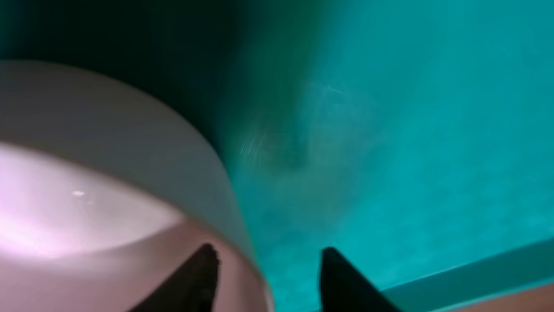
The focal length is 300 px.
<question>What's the camera's distance to the point at <179, 171>? Give it in mm.</question>
<answer>74 mm.</answer>
<question>What is the depth value of the point at <136, 280>? Give it in mm.</question>
<answer>121 mm.</answer>
<question>What's the distance to the point at <280, 272> from the camera position? Give it in mm.</question>
<answer>156 mm.</answer>
